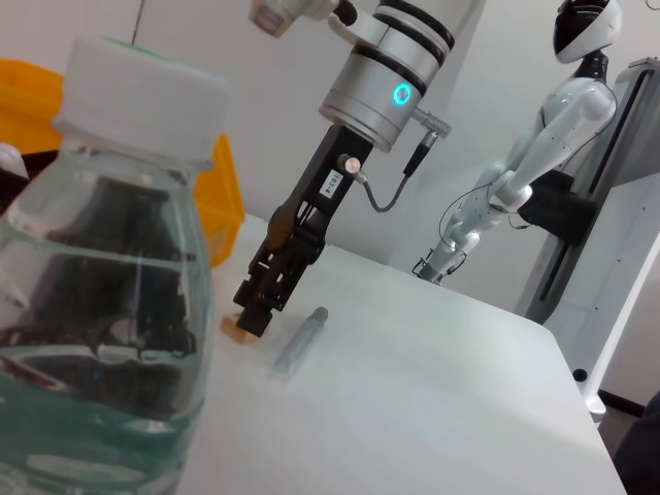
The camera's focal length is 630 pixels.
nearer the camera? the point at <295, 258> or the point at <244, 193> It looks like the point at <295, 258> is nearer.
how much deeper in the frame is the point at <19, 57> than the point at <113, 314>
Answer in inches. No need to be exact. It's 18 inches deeper.
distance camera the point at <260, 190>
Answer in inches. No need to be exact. The point at <260, 190> sits about 32 inches away.
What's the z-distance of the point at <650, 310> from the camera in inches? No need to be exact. Close to 110 inches.
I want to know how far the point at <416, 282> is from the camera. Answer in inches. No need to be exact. I'd estimate 29 inches.
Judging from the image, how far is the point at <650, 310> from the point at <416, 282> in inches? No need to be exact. roughly 97 inches
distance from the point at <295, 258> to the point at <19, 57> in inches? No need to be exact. ~14 inches
